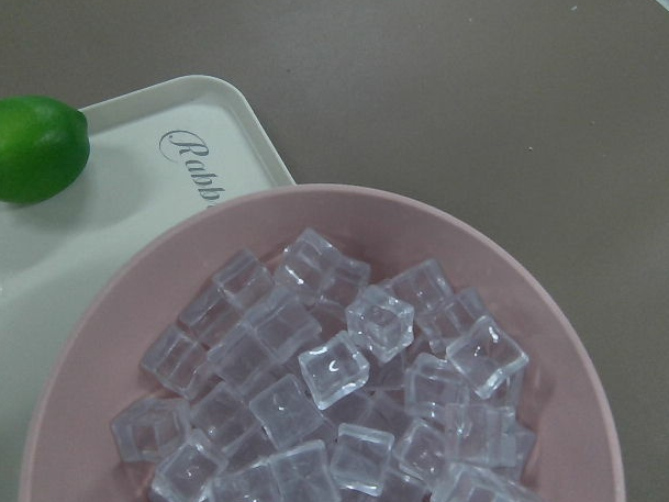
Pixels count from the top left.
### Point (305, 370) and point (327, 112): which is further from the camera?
Point (327, 112).

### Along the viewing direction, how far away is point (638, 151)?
0.368m.

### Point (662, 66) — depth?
0.406m.

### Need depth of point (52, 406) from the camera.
0.166m.

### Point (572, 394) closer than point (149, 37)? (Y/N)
Y.

